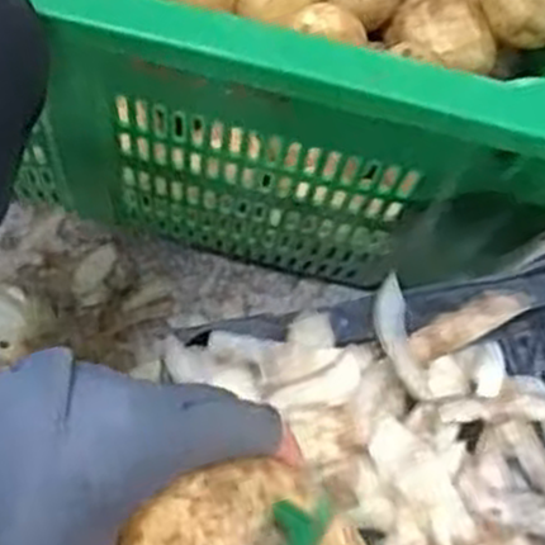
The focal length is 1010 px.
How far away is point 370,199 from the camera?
59.8 centimetres

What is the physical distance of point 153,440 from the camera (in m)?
0.354

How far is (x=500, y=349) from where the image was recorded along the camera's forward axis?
0.490 meters

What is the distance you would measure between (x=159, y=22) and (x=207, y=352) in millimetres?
149

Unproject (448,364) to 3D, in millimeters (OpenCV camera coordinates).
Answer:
(81, 41, 483)

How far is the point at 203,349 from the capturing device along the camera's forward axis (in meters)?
0.458

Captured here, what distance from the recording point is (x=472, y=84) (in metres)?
0.442

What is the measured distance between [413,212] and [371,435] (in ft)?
0.596

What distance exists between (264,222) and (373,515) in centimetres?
26.4

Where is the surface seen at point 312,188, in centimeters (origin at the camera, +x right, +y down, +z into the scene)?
(2.4, -5.0, 59.8)

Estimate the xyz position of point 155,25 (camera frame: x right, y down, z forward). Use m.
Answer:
(-0.052, -0.109, 0.436)

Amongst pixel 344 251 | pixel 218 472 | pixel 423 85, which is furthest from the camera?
pixel 344 251

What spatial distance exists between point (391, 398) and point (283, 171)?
0.167 m

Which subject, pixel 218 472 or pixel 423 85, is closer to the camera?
pixel 218 472

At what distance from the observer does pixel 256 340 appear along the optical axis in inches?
18.00

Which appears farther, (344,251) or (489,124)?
(344,251)

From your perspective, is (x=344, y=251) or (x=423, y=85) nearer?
(x=423, y=85)

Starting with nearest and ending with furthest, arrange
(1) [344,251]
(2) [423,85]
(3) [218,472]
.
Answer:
(3) [218,472] → (2) [423,85] → (1) [344,251]

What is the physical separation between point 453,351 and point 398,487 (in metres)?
0.069

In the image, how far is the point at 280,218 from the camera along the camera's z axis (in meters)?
0.660

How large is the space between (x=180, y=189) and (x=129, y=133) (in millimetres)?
71

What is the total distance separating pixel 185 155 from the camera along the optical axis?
0.595 m

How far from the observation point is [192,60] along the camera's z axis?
0.448 meters
